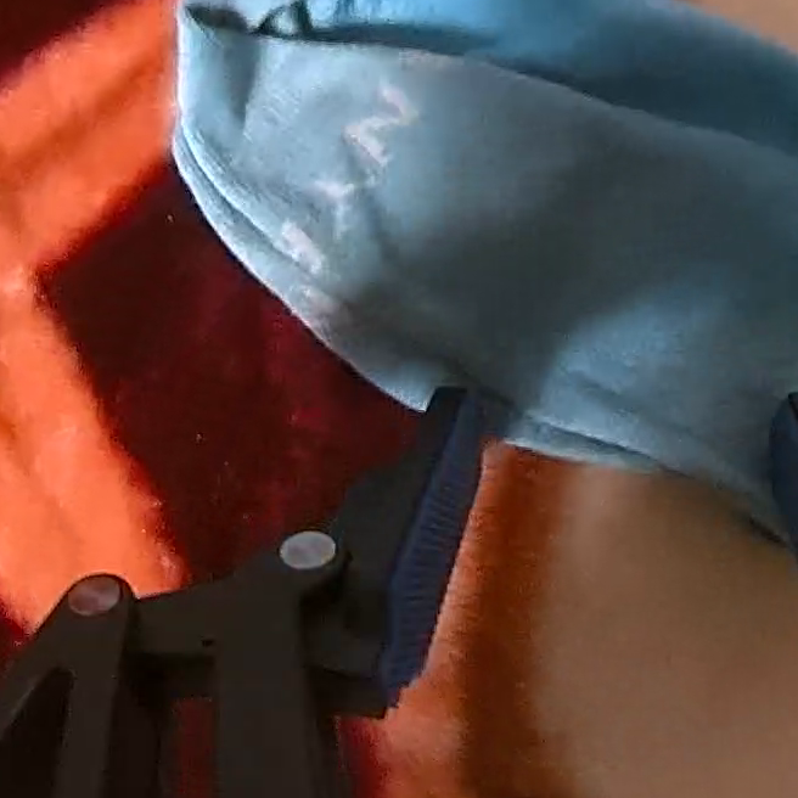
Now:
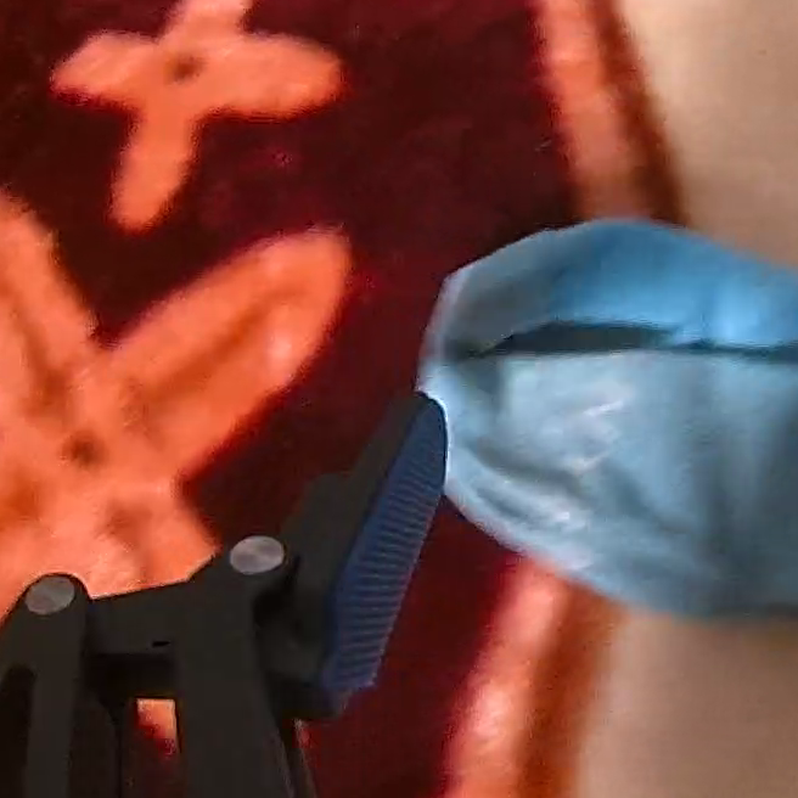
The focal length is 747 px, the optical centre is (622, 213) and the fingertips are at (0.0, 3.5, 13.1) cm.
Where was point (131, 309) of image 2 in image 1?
[3, 63]
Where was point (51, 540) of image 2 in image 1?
out of view
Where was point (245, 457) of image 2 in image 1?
[116, 240]
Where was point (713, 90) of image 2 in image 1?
out of view
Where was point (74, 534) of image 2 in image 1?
out of view
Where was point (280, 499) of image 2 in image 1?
[155, 290]
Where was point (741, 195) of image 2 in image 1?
out of view
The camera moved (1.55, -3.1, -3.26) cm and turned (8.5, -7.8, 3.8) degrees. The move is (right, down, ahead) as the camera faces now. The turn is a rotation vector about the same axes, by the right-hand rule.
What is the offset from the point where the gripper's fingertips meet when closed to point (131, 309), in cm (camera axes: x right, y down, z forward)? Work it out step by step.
Match in image 1: (3, 63)
Lens distortion: too large to triangulate
Estimated depth: about 16.7 cm
Right of the camera: about -13.1 cm
Down from the camera: about 2.6 cm
From the fingertips = (right, down, depth) - fingertips = (-13.1, 2.6, 16.7) - (0.0, 3.5, 13.1) = (-13.1, -0.9, 3.6) cm
Would closing now pinch that exact spot? no
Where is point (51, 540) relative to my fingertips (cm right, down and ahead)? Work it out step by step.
Match in image 1: out of view, so can't triangulate
Estimated depth: about 13.4 cm
Right of the camera: about -14.4 cm
Down from the camera: about 8.3 cm
From the fingertips = (right, down, depth) - fingertips = (-14.4, 8.3, 13.4) - (0.0, 3.5, 13.1) = (-14.4, 4.8, 0.3) cm
Would closing now pinch that exact spot? no
